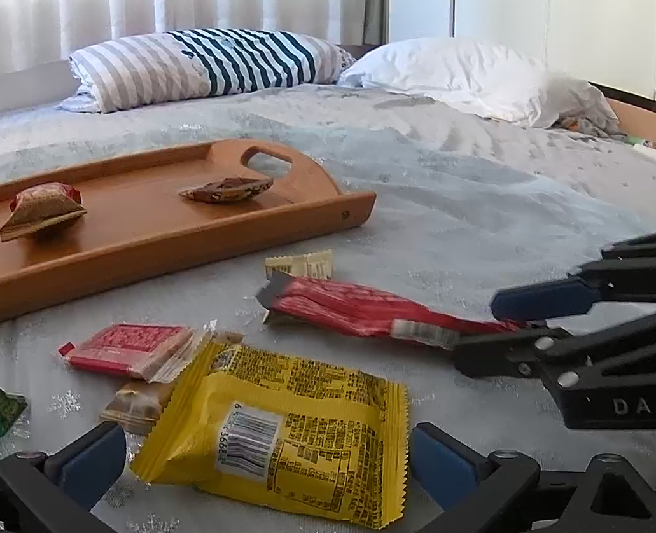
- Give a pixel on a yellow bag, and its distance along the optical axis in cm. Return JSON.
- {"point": [282, 427], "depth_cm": 15}
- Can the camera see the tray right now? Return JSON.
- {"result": true}
